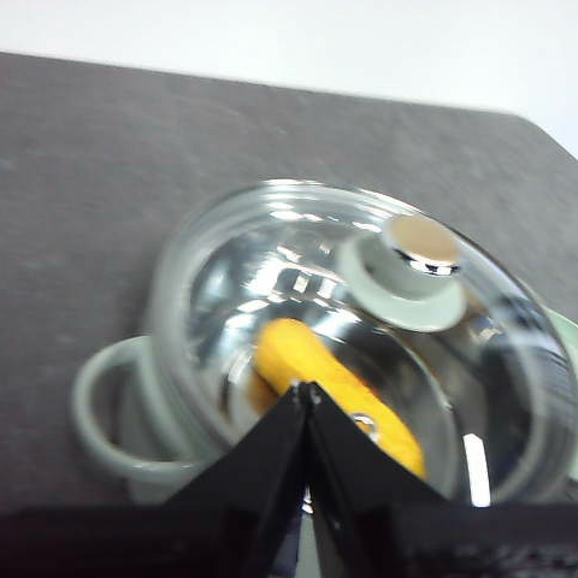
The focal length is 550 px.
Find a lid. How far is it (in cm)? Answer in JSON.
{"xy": [418, 312], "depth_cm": 26.7}
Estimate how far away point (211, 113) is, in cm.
68.3
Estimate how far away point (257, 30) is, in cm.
73.6
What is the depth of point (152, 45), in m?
0.69
